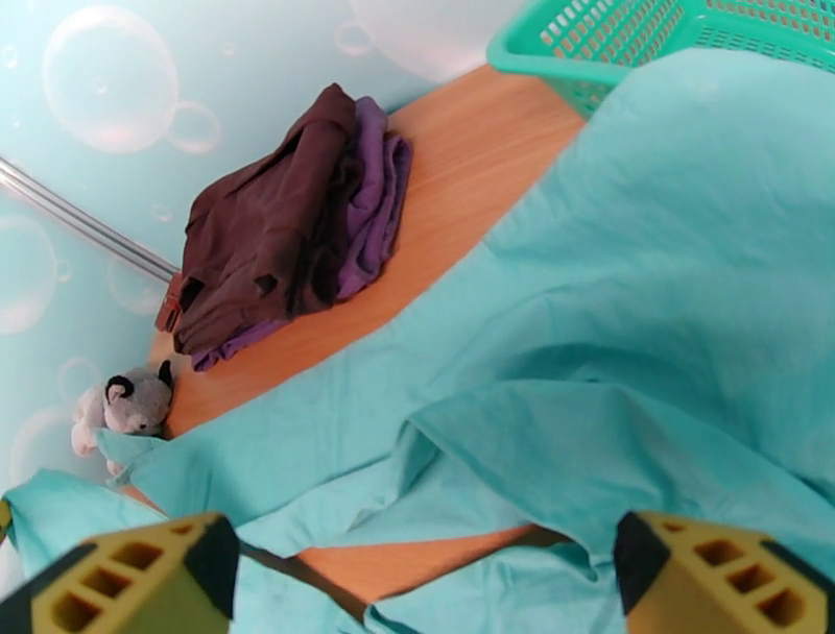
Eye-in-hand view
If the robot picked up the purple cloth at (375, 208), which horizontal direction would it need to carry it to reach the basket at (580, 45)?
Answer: right
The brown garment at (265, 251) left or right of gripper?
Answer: left
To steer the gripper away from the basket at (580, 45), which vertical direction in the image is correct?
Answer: down
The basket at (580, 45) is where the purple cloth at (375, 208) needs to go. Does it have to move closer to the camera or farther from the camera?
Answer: closer
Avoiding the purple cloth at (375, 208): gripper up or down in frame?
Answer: down
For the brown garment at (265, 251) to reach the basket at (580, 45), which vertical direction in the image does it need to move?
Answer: up
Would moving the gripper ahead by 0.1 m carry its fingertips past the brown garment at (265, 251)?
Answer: No.
